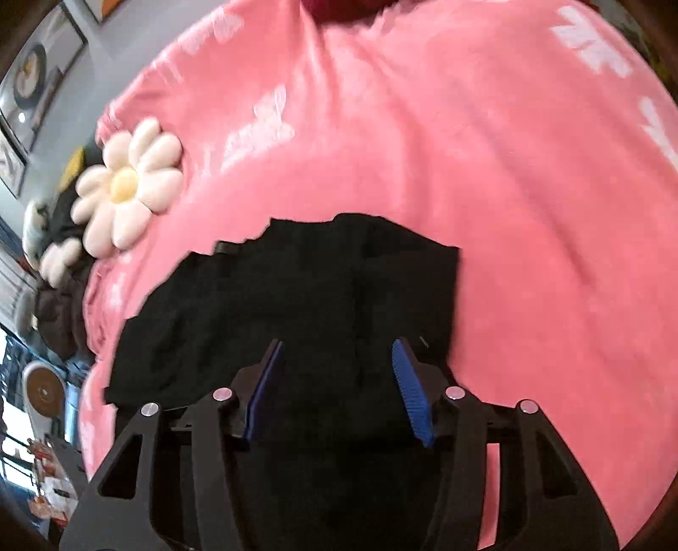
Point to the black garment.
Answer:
[296, 296]

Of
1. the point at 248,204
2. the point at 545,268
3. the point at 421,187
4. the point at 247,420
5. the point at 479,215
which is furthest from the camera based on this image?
the point at 248,204

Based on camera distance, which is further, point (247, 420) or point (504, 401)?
point (504, 401)

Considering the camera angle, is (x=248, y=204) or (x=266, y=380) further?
(x=248, y=204)

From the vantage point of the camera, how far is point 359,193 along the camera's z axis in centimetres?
26.8

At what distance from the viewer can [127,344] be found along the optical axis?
0.752ft

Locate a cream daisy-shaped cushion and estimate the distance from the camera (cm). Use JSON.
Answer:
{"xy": [125, 184], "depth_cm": 59.6}

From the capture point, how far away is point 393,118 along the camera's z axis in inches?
13.02

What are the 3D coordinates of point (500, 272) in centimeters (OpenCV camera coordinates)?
(12.4, -0.5, 17.5)

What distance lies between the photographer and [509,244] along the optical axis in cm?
18.4

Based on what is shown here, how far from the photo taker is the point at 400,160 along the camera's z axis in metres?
0.282

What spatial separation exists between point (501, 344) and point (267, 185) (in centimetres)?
35.0

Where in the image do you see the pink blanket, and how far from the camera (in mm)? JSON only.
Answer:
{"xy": [529, 211], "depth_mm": 191}

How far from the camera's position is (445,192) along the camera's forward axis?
0.775 feet

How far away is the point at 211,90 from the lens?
568 mm

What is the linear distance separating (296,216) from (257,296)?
126mm

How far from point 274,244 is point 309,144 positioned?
26.0cm

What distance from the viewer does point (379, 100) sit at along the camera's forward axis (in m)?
0.361

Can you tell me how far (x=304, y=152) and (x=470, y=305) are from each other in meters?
0.336

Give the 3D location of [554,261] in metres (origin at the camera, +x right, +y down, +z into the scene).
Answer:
(0.177, -0.015, 0.162)
